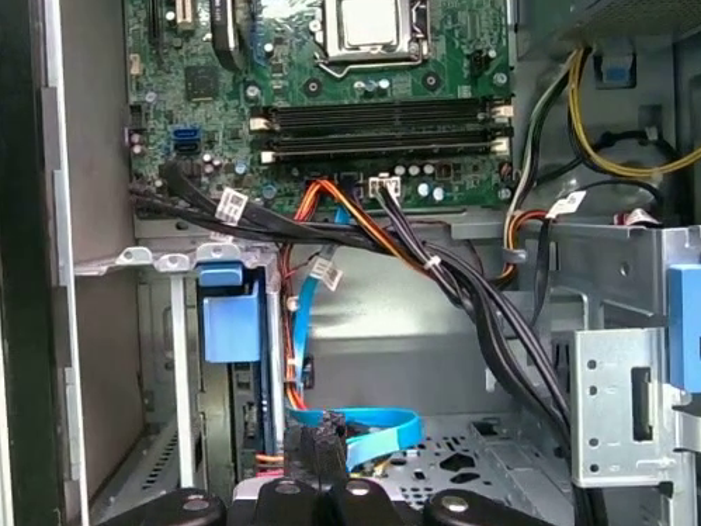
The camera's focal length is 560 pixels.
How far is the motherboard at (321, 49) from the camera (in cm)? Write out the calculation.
Physical size ~ 24.2 cm
Edge pixels: (128, 49), (509, 49)
Size in the image = 509 - 128 = 381 px
Distance = focal length * physical size / size in the image = 560 * 24.2 / 381 = 35.6 cm
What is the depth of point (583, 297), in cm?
26.7
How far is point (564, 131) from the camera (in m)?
0.353
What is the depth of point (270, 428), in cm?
22.9
